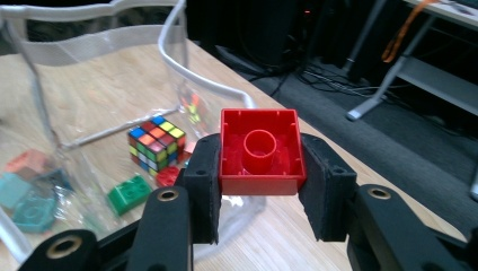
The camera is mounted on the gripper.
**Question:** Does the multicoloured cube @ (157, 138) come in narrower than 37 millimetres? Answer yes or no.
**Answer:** no

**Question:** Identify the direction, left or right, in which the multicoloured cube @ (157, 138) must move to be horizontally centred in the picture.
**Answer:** right

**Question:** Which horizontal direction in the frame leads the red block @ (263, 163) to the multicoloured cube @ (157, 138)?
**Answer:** left

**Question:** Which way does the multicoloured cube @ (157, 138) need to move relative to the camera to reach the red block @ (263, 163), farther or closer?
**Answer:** closer

